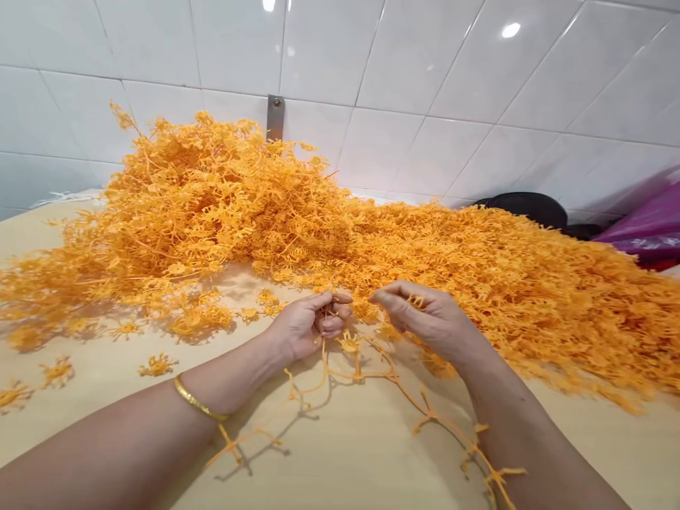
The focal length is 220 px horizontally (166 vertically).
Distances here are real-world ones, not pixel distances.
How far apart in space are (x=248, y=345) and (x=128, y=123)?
487mm

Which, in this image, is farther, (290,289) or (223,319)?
(290,289)

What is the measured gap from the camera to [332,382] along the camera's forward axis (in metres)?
0.236

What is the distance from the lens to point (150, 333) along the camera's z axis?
215 millimetres

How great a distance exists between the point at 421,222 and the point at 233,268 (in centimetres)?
39.7

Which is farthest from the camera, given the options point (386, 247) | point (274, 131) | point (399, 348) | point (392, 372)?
point (274, 131)

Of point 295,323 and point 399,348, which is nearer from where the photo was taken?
point 295,323

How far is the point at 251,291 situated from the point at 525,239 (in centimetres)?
44.4

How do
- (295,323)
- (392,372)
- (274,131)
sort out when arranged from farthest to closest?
(274,131) > (392,372) > (295,323)

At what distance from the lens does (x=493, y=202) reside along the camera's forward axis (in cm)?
61.8

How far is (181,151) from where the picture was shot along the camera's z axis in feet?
0.960

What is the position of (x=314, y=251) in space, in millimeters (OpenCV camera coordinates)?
(-46, -8, 385)

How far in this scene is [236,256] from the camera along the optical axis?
0.334 m

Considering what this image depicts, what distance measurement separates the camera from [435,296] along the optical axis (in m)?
0.229

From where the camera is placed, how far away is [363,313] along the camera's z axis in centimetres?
32.1

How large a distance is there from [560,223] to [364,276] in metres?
0.579

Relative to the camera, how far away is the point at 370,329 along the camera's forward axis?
12.37 inches

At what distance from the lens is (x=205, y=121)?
27.9 centimetres

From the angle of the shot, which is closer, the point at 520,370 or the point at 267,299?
the point at 267,299

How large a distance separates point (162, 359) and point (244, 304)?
0.378 feet

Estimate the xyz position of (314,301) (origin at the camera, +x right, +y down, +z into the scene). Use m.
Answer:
(-0.030, 0.070, 0.253)

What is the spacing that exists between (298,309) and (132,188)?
1.199 feet

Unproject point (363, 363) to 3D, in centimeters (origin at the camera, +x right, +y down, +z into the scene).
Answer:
(2.5, 16.7, 26.7)
